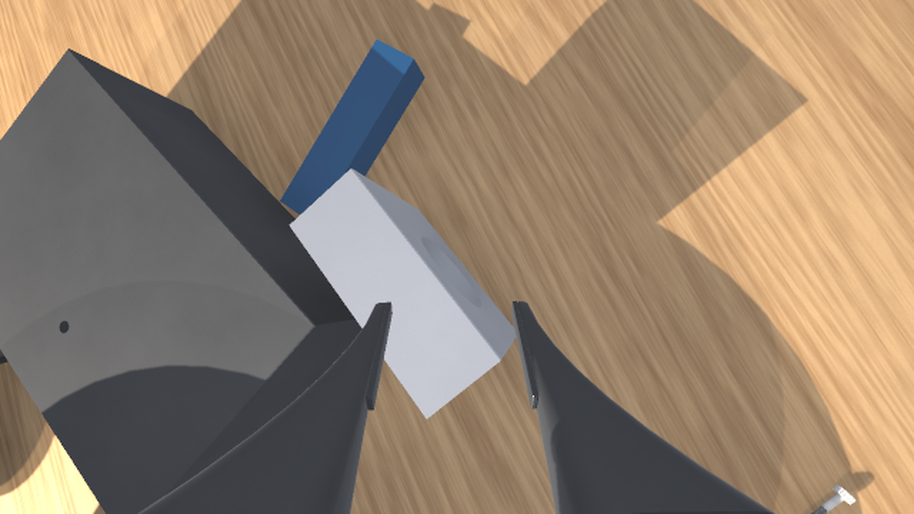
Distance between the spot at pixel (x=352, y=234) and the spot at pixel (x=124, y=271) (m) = 0.119
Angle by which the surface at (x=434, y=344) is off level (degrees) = 0
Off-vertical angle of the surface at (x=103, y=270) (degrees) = 90
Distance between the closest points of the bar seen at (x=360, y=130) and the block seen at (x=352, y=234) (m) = 0.030
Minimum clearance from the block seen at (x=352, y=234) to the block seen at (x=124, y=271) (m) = 0.019
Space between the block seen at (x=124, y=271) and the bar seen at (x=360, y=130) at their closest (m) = 0.007
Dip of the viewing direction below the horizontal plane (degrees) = 76
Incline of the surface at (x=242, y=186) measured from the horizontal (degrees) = 90
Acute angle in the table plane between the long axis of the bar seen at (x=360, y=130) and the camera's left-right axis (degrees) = 57
